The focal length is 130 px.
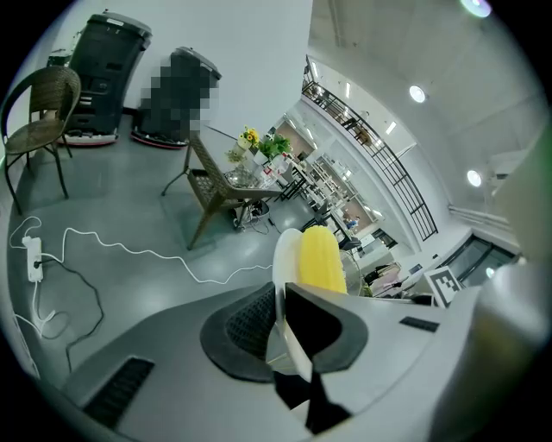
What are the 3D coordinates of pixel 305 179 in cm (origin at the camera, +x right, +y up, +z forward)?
(61.6, 90.6, 275.2)

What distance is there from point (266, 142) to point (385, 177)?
4989 mm

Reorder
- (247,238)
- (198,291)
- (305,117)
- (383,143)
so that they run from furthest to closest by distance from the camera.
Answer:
(305,117) → (383,143) → (247,238) → (198,291)

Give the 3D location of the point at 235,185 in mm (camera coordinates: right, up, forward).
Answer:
(-192, 163, 562)

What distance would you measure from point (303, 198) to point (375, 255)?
4.087 m

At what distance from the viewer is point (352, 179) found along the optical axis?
14.908 ft

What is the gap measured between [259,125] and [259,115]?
0.325 m

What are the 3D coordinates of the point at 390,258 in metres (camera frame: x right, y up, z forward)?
(4.615, -1.531, 4.272)

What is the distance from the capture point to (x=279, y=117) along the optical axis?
3009 millimetres

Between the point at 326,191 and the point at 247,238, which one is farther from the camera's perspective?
the point at 326,191

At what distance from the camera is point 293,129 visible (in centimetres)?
480.7

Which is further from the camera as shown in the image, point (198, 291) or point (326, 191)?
point (326, 191)

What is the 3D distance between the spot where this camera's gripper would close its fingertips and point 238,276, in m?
1.051

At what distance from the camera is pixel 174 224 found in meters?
0.845

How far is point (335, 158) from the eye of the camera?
444.4 centimetres

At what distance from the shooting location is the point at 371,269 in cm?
453.1

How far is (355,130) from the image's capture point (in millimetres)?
4016

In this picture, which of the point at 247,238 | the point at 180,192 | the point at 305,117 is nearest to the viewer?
the point at 180,192

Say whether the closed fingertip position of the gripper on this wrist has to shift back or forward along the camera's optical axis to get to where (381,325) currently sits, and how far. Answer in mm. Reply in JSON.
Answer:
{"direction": "back", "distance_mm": 66}

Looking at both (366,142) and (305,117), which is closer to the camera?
(366,142)

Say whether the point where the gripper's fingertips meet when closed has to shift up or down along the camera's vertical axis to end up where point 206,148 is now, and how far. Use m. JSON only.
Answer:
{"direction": "up", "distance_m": 0.423}

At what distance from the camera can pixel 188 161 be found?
0.763 m

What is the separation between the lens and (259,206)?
166.3 cm

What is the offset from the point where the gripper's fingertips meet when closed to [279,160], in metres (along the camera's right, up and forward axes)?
(0.007, 0.467, 0.723)

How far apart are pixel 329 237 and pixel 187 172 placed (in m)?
1.061

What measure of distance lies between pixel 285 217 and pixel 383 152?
4765 mm

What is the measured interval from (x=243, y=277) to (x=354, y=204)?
5.391 metres
